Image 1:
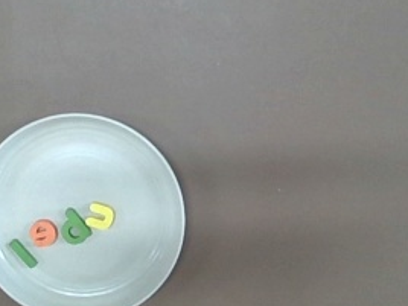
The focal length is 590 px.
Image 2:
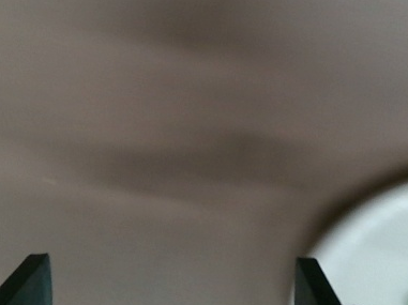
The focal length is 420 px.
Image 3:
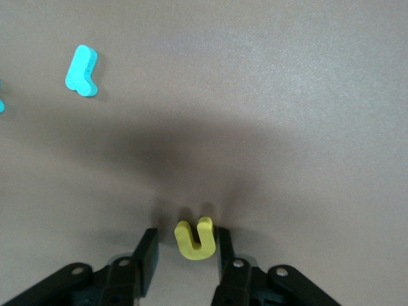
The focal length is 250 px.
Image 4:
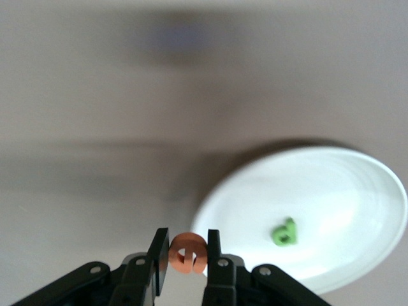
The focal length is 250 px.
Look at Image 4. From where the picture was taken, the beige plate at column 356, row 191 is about 0.229 metres away.
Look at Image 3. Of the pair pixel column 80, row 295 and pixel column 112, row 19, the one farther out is pixel column 112, row 19.
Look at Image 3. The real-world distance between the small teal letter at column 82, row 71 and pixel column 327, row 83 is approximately 0.137 metres.
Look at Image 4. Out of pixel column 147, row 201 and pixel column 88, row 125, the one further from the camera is pixel column 147, row 201.
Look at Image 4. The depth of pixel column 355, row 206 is 0.239 metres.
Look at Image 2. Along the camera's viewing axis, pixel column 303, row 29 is 0.215 metres out.
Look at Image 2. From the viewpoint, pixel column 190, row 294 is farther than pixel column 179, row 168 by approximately 0.043 metres.
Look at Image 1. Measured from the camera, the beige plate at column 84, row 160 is 0.550 metres away.
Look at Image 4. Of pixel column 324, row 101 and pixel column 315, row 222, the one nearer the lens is pixel column 324, row 101.
